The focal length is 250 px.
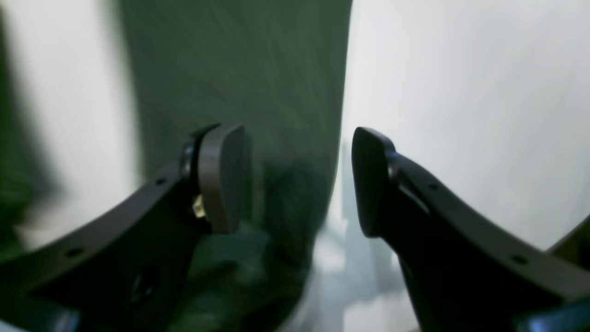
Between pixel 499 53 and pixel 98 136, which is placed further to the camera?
pixel 499 53

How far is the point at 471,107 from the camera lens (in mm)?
149

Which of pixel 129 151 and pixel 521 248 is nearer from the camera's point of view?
pixel 521 248

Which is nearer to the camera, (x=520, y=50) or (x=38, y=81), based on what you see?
(x=38, y=81)

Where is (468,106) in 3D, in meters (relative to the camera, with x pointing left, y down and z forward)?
(-0.102, -0.035, 0.148)

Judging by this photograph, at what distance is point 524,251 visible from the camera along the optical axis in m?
0.05

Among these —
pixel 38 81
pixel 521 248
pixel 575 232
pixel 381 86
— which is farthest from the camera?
pixel 575 232

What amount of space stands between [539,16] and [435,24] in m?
0.07

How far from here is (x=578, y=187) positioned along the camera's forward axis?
183 millimetres

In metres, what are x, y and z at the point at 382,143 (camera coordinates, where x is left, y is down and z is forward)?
(-0.029, -0.008, 0.085)

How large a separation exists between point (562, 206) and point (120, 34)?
29.0 centimetres

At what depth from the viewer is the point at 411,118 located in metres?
0.14

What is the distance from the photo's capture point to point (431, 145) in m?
0.15

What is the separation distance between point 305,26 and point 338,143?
6.0 cm

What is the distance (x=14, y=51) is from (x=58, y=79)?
17 millimetres

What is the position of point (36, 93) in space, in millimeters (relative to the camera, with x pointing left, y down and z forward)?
(104, -29, 100)

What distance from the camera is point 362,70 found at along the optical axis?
0.13 meters

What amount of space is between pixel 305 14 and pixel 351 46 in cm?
2.7

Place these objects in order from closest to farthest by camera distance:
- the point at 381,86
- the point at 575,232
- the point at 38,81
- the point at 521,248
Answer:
the point at 521,248 → the point at 38,81 → the point at 381,86 → the point at 575,232

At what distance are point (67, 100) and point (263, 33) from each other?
88 millimetres

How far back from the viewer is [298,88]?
0.419ft

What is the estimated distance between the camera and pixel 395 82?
13.5cm

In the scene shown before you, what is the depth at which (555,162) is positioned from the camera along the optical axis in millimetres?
173
